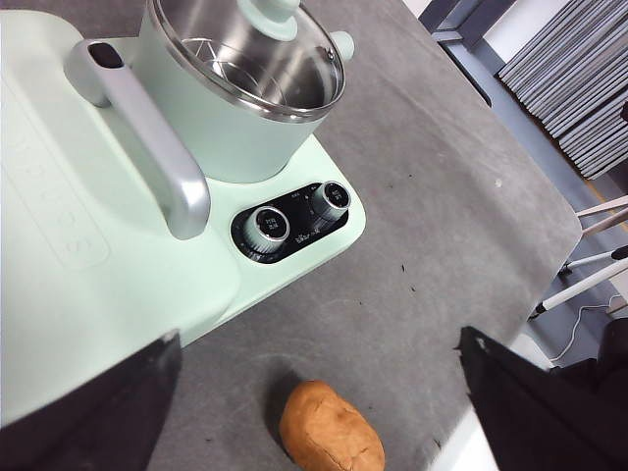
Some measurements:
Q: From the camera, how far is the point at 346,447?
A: 0.32 m
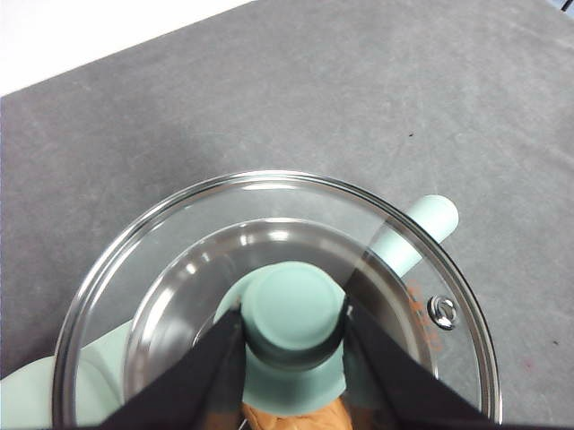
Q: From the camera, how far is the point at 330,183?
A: 0.19 m
